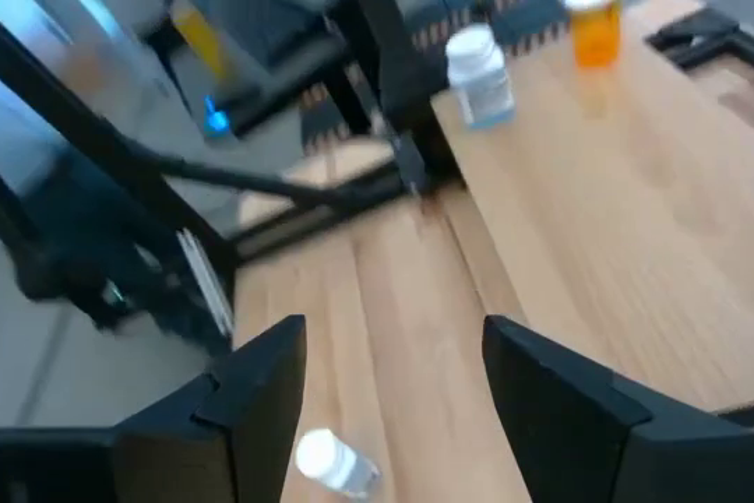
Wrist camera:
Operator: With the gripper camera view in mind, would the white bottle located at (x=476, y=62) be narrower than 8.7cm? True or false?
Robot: True.
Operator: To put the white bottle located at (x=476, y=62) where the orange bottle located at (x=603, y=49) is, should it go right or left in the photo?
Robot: Right.
